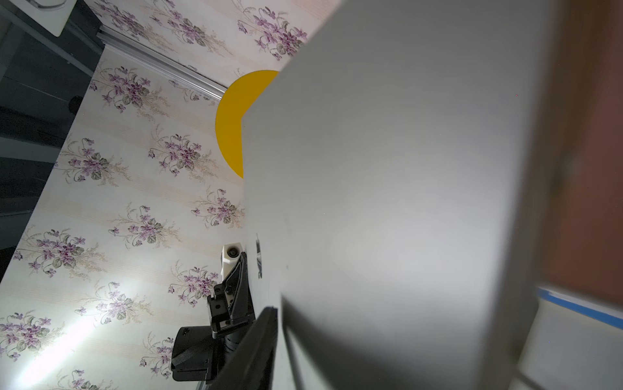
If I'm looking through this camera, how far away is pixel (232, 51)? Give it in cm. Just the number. 49.6
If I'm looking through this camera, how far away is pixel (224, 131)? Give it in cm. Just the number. 37.4
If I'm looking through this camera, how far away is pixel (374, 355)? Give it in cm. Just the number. 6.4
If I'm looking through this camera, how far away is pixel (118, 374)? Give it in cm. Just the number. 64.0
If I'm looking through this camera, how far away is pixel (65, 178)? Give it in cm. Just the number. 58.9
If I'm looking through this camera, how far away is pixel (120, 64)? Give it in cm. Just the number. 61.2
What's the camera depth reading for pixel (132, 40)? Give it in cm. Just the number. 58.9
